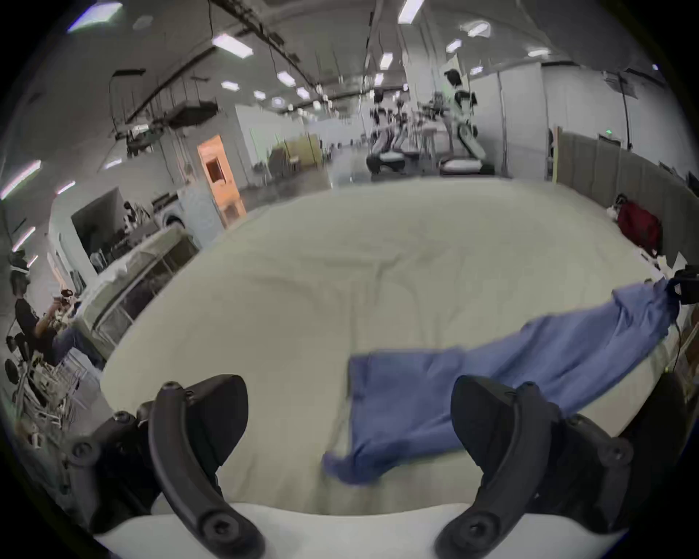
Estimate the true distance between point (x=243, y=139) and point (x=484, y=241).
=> 285.3 in
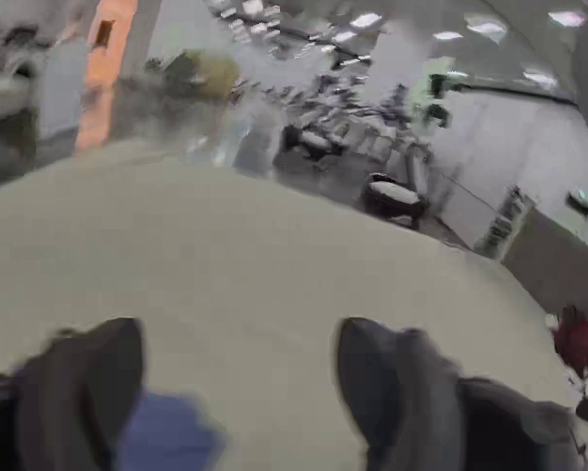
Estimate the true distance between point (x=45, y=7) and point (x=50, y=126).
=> 231.7 in
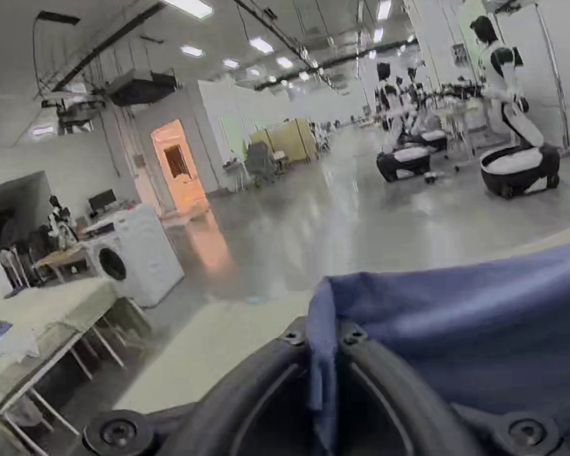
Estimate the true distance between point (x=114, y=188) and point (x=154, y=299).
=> 228.8 in
